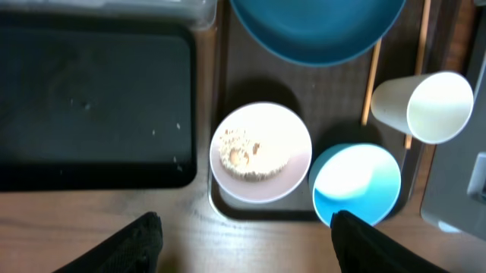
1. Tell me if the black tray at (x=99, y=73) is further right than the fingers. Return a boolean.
false
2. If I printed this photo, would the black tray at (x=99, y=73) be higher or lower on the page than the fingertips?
higher
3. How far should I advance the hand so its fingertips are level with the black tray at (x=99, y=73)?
22.0 centimeters
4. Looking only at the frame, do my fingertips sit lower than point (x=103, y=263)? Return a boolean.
false
